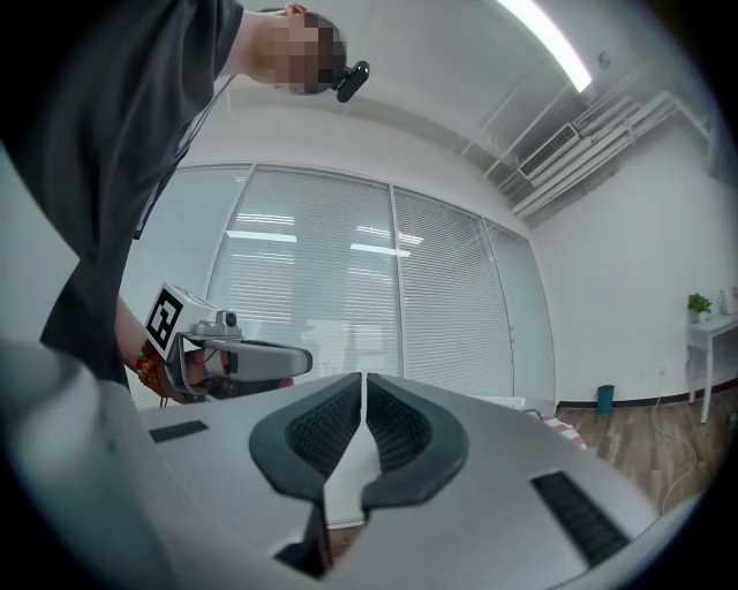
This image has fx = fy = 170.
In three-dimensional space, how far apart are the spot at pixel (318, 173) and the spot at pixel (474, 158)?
roughly 7.9ft
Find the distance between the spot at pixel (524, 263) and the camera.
It's 5.7ft away.
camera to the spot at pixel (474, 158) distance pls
Depth: 6.7ft.
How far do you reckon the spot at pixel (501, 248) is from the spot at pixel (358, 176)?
They're about 5.4ft apart.
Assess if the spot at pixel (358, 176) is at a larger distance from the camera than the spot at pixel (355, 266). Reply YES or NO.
YES.
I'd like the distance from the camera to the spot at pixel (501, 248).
5.3ft from the camera.
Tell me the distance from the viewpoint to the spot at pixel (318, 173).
Around 4.0ft.
